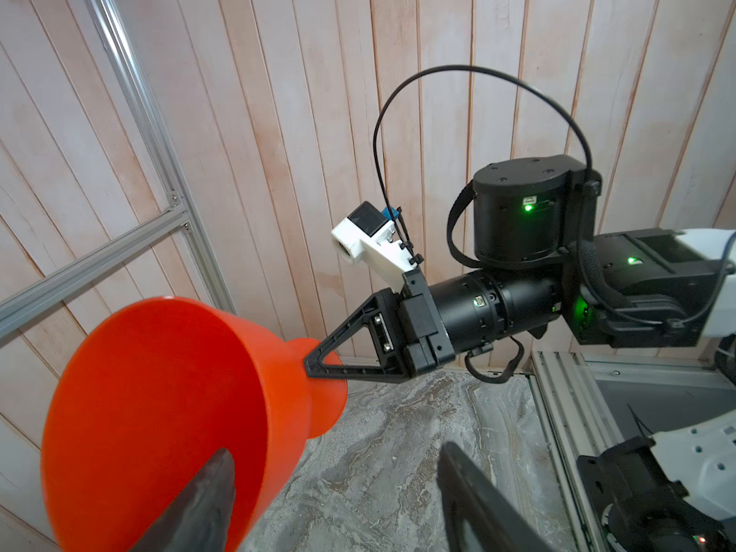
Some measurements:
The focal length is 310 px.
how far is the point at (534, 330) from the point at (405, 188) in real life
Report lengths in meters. Roughly 0.387 meters in a straight line.
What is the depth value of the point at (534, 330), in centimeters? Around 26.8 centimeters.
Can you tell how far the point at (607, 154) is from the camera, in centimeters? I'd estimate 52.3 centimeters.
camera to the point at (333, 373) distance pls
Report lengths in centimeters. Depth: 24.1 centimeters.
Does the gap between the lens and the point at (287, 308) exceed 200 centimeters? no
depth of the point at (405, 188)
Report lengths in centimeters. Approximately 59.6 centimeters.
